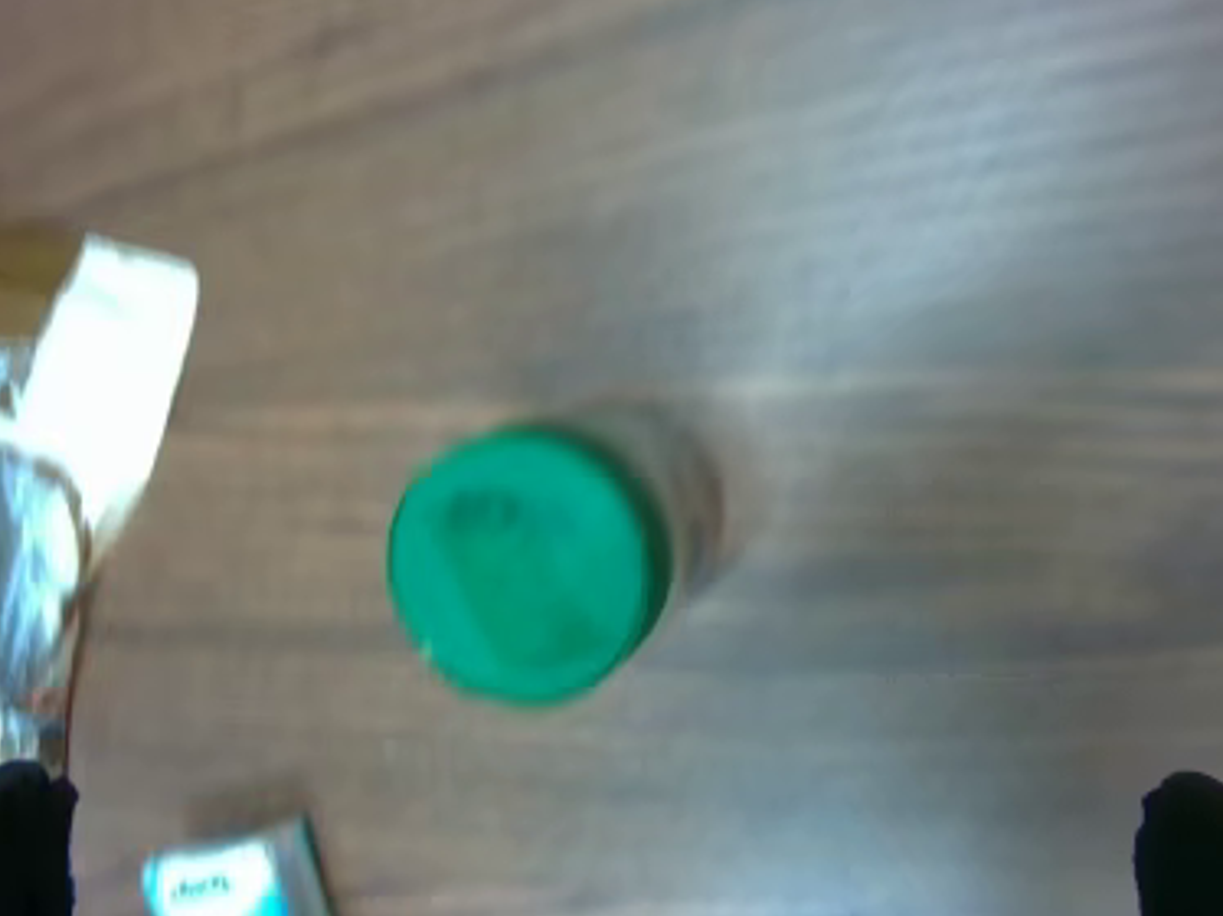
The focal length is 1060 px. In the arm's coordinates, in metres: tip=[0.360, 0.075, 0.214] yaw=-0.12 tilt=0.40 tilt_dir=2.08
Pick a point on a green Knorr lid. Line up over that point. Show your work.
Green Knorr lid: pixel (528, 547)
Where the gripper would land: (820, 477)
Error right in the picture ≈ -0.059 m
Error up in the picture ≈ -0.008 m
Picture right, in the arm's axes = (cos(yaw), sin(yaw)) = (cos(-0.12), sin(-0.12)) = (0.993, -0.120)
Picture up, in the arm's axes = (-sin(yaw), cos(yaw)) = (0.120, 0.993)
Move = error right × picture right + error up × picture up = -0.059 × (0.993, -0.120) + (-0.008) × (0.120, 0.993) = (-0.060, -0.001) m
New position = tip + move = (0.360, 0.075) + (-0.060, -0.001) = (0.300, 0.074) m
Length of the move = √((-0.060)² + (-0.001)²) = 0.060 m
Lined up already (within 0.02 m)? 0.060 ≥ 0.02, so no
